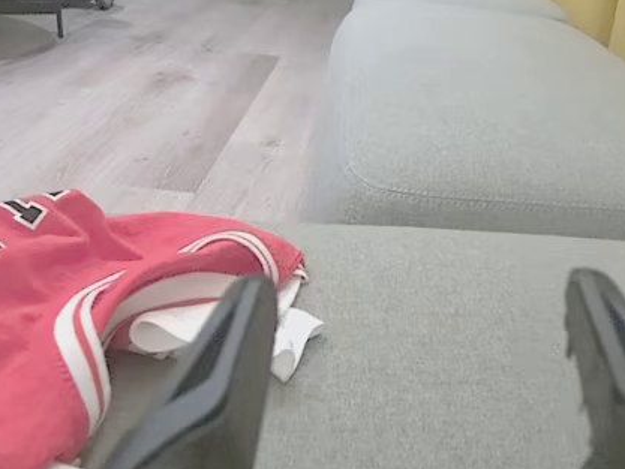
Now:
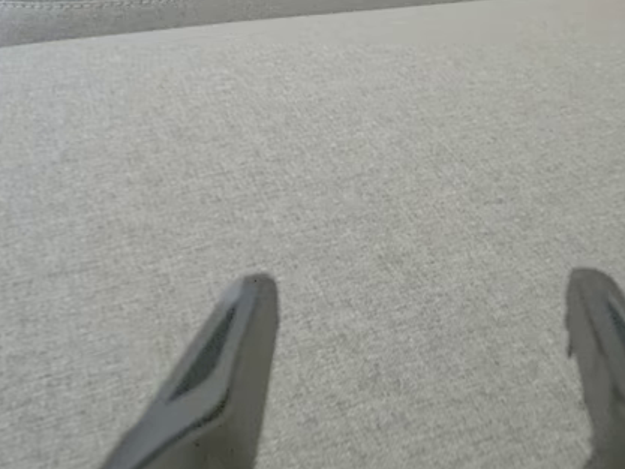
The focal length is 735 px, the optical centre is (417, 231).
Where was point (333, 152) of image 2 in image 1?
out of view
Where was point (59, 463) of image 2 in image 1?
out of view
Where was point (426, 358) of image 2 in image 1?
out of view
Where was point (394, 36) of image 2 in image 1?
out of view
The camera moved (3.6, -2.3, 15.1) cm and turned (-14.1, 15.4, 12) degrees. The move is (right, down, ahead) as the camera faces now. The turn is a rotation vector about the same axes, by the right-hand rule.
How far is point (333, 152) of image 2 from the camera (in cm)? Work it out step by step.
In image 1: out of view, so can't triangulate
Depth ≈ 27.4 cm
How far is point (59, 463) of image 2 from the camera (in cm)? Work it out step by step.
In image 1: out of view, so can't triangulate
Depth ≈ 16.7 cm
